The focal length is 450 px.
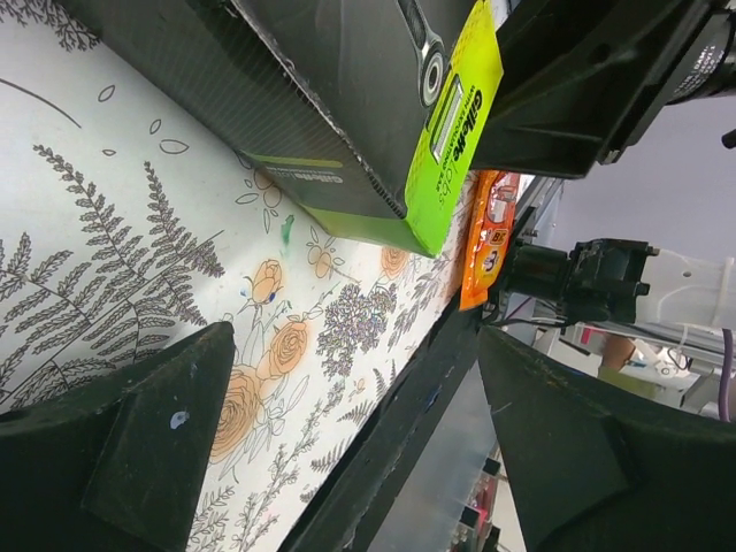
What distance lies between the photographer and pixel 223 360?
14.0 cm

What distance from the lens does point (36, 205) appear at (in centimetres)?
10.8

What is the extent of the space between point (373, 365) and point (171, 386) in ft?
0.671

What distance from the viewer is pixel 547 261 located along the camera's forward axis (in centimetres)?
51.0

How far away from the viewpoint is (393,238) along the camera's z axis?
0.591 feet

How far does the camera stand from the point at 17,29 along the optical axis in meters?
0.097

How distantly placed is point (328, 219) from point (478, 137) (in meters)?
0.081

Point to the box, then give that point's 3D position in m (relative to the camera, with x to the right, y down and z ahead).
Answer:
(345,105), at (-0.003, -0.044, 0.114)

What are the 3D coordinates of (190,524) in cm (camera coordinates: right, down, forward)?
(-4.3, 6.3, 11.4)

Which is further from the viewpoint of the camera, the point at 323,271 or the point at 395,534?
the point at 395,534

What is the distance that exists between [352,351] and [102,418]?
19.7 centimetres

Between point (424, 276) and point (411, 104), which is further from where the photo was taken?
point (424, 276)

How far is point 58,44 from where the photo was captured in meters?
0.104

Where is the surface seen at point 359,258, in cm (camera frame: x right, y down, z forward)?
(0.0, -1.2, 24.7)

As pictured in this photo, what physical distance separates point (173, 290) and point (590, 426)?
12.6 cm

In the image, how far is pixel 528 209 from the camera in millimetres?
585

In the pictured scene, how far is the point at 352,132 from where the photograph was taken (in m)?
0.120

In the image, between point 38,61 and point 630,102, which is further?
point 630,102
